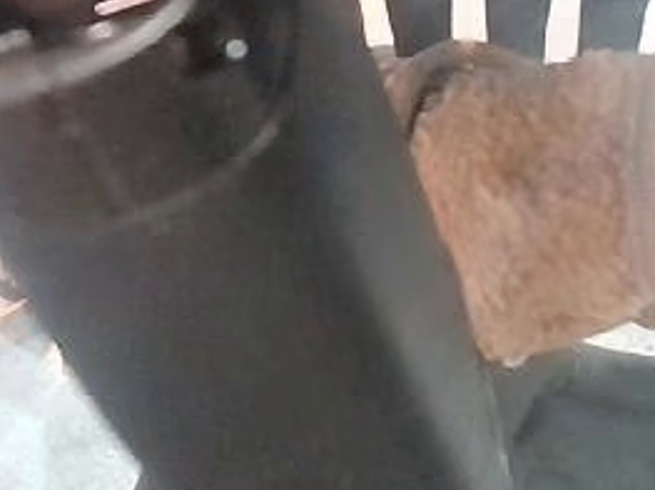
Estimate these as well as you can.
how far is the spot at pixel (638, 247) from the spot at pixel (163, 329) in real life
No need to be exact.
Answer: ~7 cm
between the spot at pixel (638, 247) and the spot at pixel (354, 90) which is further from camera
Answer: The spot at pixel (638, 247)
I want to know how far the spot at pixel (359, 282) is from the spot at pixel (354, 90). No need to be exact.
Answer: ~2 cm
